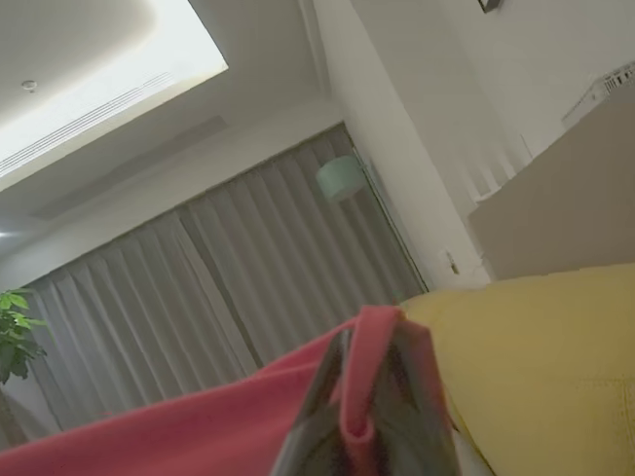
When the spot at pixel 511,305 and the spot at pixel 367,154 are compared by camera distance, the farther is the spot at pixel 367,154.
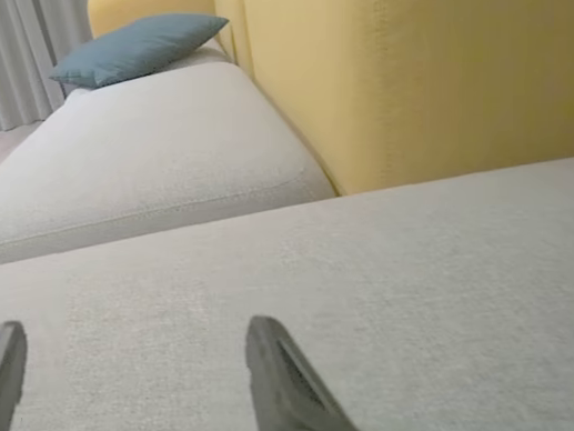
When the spot at pixel 545,386 and the spot at pixel 423,44 are compared by camera distance, the farther is the spot at pixel 423,44.
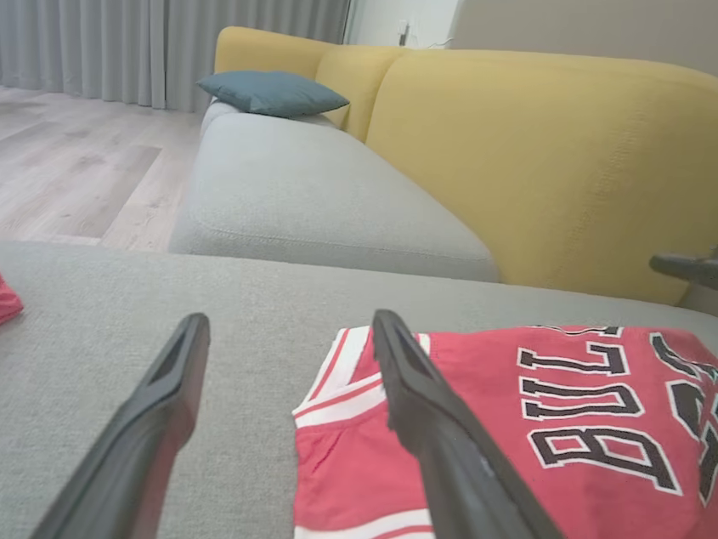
When the spot at pixel 494,34 and the spot at pixel 105,238 are compared by camera distance, the farther is the spot at pixel 494,34.
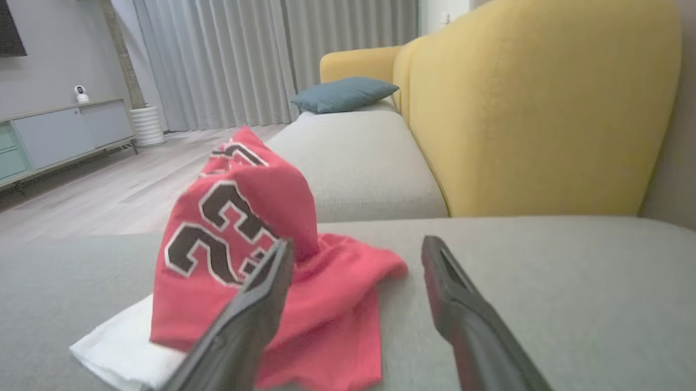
When the spot at pixel 621,286 and the spot at pixel 326,305 are compared by camera distance, the farther is the spot at pixel 621,286.
